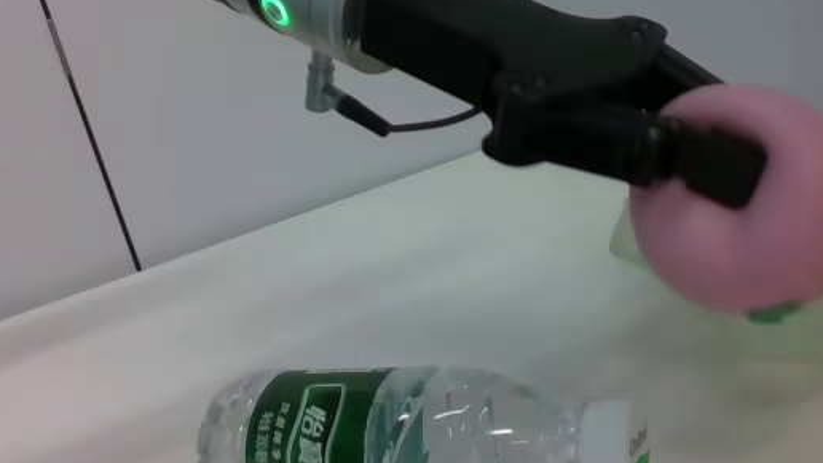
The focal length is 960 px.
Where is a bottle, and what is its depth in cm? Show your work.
Location: (420, 451)
Edges: (198, 451), (648, 451)
Size in pixels = 648 - 198 = 450 px
True size: about 18.0 cm
Distance from the camera = focal length * true size / size in pixels = 960 * 18.0 / 450 = 38.4 cm
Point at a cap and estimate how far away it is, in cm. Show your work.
Location: (614, 428)
Edges: (578, 448), (648, 448)
Size in pixels = 648 - 578 = 70 px
True size: about 2.5 cm
Distance from the camera = focal length * true size / size in pixels = 960 * 2.5 / 70 = 34.3 cm
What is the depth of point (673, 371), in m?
0.453
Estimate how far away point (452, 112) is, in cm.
91.5
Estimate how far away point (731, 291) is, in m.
0.300
